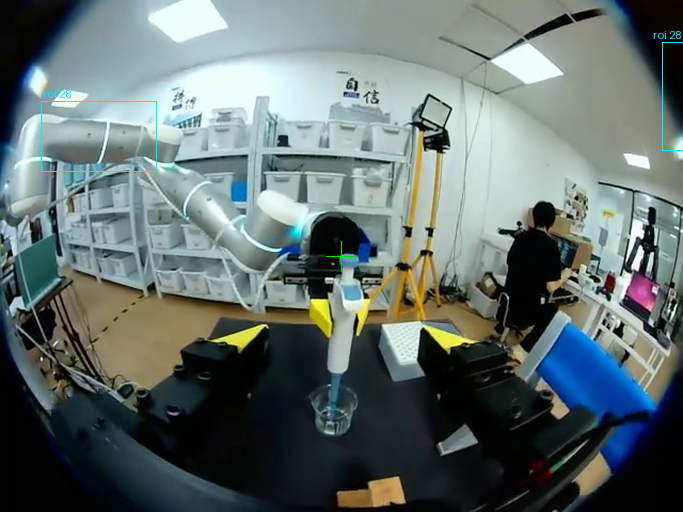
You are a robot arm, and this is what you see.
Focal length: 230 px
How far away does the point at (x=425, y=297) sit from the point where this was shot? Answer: 7.6 feet
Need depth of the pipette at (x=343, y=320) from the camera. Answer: 0.7 feet
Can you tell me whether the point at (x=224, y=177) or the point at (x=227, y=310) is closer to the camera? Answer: The point at (x=224, y=177)
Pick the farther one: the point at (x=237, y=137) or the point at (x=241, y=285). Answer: The point at (x=241, y=285)
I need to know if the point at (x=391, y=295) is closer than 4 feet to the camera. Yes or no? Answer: No
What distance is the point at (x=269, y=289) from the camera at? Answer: 5.8 feet
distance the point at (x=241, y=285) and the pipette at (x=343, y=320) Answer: 6.2 feet
